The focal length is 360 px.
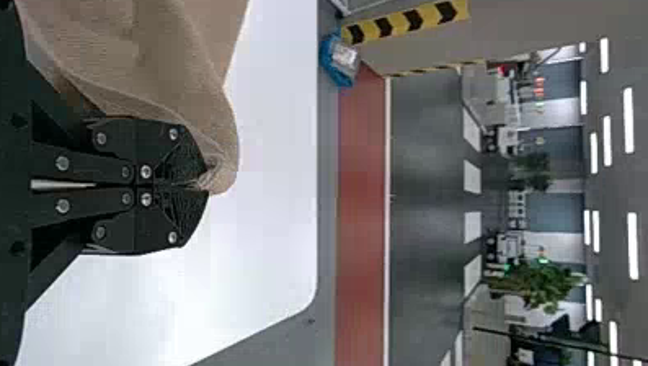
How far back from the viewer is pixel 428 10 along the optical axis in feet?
6.660

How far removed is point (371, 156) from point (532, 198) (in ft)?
33.569

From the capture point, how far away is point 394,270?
3.191 meters

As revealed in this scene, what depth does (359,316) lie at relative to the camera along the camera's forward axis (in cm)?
257.7

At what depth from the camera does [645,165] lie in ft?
18.876

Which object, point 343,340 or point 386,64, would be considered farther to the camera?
point 386,64

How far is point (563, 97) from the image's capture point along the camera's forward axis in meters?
10.534

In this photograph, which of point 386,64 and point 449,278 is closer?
point 386,64

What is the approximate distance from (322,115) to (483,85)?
5230mm

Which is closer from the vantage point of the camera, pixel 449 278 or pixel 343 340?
pixel 343 340

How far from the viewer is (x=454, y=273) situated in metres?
5.343

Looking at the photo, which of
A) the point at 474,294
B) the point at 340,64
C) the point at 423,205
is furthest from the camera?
the point at 474,294

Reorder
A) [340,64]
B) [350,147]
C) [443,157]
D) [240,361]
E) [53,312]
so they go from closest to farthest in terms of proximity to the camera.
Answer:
[53,312] < [240,361] < [340,64] < [350,147] < [443,157]

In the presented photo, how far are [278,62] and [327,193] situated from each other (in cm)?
172.6

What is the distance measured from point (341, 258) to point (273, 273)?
191.3cm

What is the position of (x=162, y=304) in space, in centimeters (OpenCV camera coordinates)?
(-15.4, 11.6, 33.7)

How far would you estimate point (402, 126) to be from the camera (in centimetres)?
345.7

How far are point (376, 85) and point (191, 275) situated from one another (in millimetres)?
2780

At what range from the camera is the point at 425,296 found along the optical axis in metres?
4.010

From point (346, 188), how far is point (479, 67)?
5.322 metres

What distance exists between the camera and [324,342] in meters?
2.135

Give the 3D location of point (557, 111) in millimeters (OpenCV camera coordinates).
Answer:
(7082, -2158, 10610)

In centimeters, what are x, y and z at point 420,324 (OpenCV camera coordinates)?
(104.5, 153.3, 382.2)
